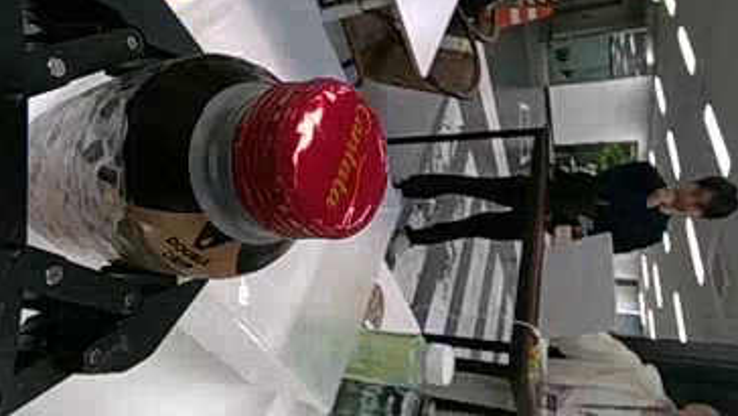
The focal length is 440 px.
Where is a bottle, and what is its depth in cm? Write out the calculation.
Location: (396, 360)
Edges: (354, 353), (452, 367)
Span in pixels = sqrt((452 - 354)**2 + (367 - 353)**2) = 99 px
Physical span ~ 10.5 cm
Distance from the camera = focal length * physical span / span in pixels = 440 * 10.5 / 99 = 46.7 cm
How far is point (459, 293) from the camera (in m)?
3.996
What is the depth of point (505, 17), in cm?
467.3
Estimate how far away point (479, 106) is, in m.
5.062
